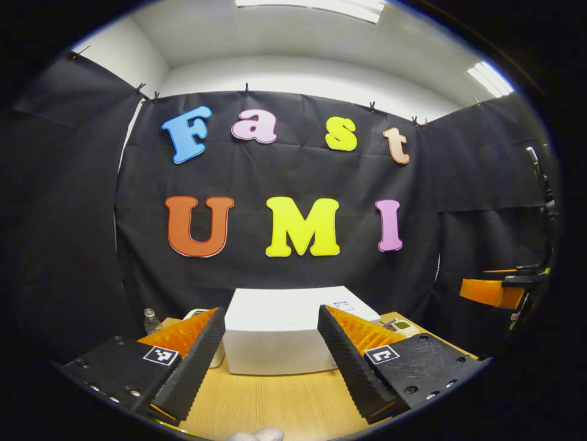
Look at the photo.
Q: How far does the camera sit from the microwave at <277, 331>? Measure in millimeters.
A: 356 mm.
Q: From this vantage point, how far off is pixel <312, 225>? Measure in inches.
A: 34.0 in.
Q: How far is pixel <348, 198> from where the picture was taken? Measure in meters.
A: 0.910 m.
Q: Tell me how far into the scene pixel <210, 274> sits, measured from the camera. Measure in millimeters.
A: 739 mm.
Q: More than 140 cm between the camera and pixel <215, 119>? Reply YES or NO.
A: NO.
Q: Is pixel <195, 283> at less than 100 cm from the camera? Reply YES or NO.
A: YES.
